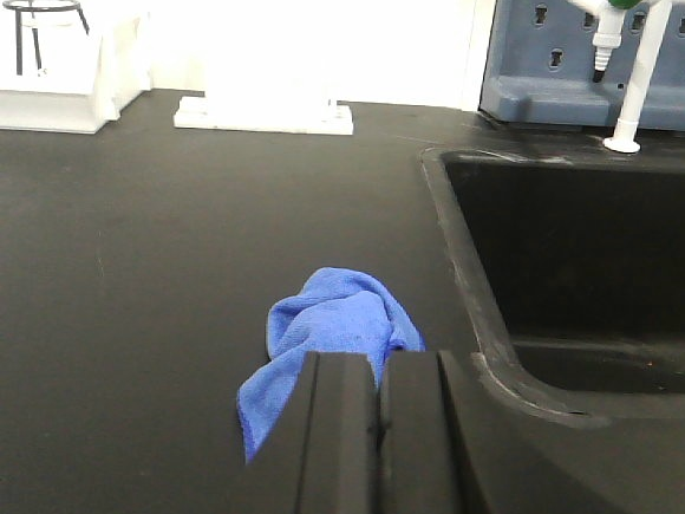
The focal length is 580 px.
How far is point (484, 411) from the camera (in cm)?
9.6
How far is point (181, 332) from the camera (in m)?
0.375
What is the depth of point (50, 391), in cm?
32.3
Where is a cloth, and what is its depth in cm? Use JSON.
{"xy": [332, 334], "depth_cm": 28.6}
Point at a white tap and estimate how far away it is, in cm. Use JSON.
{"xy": [640, 70], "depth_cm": 70.4}
